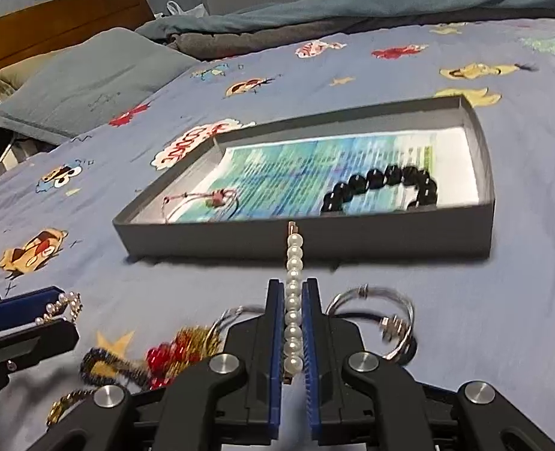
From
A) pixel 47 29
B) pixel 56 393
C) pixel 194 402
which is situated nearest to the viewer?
pixel 194 402

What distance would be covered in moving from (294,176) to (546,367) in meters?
0.270

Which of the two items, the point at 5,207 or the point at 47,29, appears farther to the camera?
the point at 47,29

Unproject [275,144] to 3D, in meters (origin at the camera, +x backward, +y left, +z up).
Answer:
(-0.410, 0.003, 0.091)

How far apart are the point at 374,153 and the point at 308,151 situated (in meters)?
0.074

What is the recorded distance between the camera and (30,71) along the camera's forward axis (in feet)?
3.216

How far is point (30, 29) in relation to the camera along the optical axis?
1.085 m

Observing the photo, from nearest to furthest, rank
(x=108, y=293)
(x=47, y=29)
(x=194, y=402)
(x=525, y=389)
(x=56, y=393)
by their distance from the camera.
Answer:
(x=194, y=402) < (x=525, y=389) < (x=56, y=393) < (x=108, y=293) < (x=47, y=29)

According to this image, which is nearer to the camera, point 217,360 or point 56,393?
point 217,360

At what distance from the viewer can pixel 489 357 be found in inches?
5.38

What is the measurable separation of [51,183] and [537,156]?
2.351ft

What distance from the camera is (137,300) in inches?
10.05

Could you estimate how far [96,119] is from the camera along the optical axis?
835mm

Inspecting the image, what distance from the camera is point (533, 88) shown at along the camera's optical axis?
36.1 centimetres

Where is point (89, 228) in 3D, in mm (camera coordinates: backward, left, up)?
(-396, 222, -6)

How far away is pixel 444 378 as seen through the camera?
0.138 meters

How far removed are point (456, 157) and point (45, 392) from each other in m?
0.368

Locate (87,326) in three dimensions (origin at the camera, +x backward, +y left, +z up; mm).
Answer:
(-245, 143, -78)

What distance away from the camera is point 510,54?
1.646 ft

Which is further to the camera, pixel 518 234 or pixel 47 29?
pixel 47 29

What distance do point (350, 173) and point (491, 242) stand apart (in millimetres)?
150

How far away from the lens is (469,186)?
0.242m

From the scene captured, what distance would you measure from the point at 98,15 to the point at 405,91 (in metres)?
1.585
